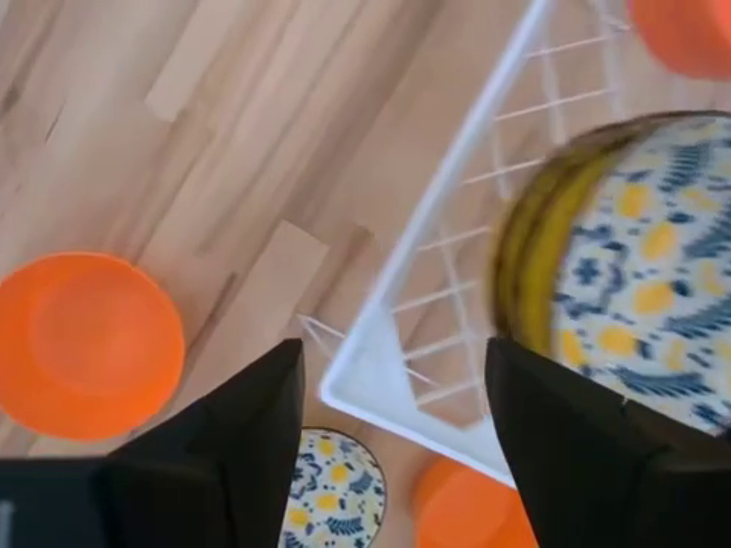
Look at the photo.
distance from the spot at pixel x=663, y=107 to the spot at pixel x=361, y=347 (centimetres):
36.8
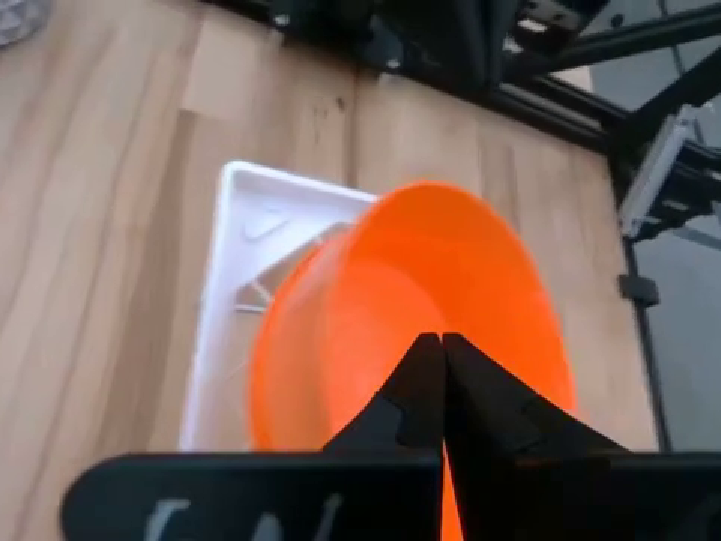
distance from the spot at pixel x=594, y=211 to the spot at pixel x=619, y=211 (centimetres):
4.5
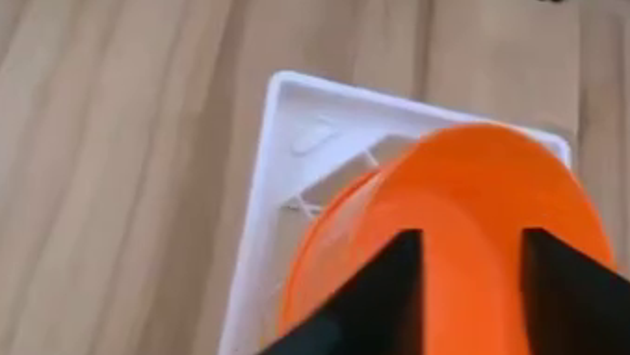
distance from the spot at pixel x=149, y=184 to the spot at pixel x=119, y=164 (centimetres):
2.1
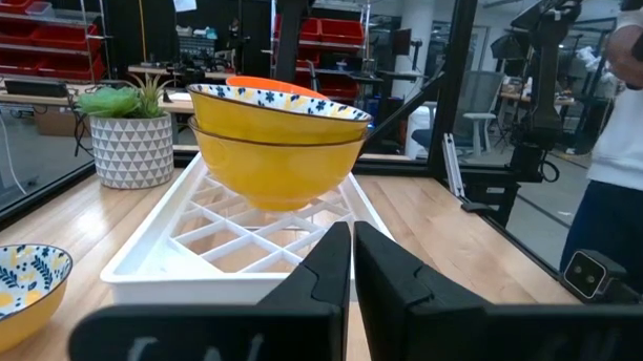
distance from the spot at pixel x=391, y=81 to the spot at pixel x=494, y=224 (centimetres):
394.4
